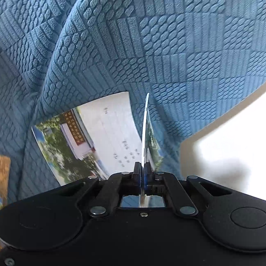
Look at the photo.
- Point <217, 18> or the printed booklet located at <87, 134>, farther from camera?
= printed booklet located at <87, 134>
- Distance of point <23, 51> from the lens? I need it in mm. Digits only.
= 163
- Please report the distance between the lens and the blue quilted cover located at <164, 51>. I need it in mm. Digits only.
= 181
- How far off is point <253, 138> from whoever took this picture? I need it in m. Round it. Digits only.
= 0.32
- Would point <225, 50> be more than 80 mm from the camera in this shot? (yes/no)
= yes
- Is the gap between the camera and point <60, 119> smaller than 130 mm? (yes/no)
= no
